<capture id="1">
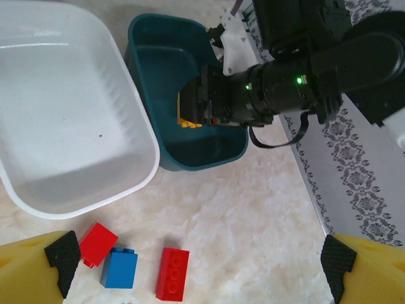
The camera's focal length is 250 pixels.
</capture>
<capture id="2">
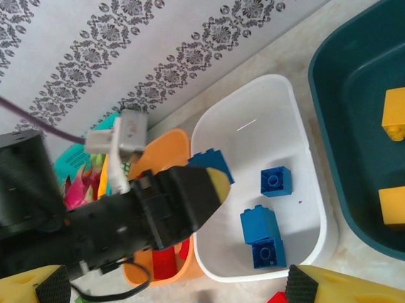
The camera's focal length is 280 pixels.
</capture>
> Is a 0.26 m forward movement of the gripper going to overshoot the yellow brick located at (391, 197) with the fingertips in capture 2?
yes
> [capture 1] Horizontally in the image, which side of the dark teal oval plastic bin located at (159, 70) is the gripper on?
right
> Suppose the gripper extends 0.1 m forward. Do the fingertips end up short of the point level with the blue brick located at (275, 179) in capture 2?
yes
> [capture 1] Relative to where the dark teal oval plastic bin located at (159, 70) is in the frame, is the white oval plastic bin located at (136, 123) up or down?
down
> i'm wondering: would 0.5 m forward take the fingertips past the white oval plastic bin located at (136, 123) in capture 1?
yes
